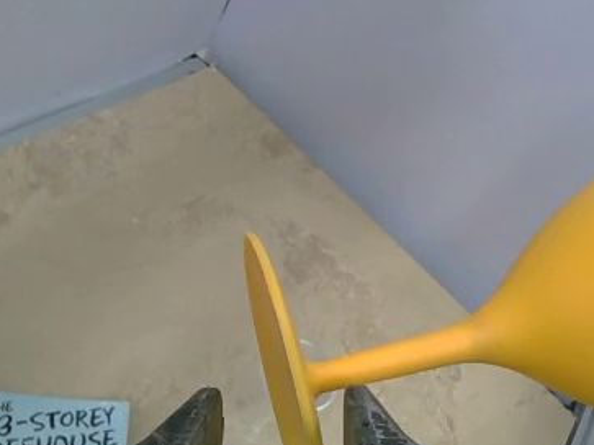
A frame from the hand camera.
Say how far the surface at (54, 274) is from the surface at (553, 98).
Looks like 22.2in.
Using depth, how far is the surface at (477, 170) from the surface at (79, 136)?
18.8in
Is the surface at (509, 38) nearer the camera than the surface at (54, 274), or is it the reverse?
The surface at (54, 274) is nearer.
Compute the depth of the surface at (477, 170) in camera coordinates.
Looks like 31.6in.
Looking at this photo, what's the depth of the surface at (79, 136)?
Close to 29.5in.
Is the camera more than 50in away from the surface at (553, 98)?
Nope
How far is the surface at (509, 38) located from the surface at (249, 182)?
Close to 13.7in.
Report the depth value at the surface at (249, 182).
The camera is 32.4in from the surface at (249, 182).
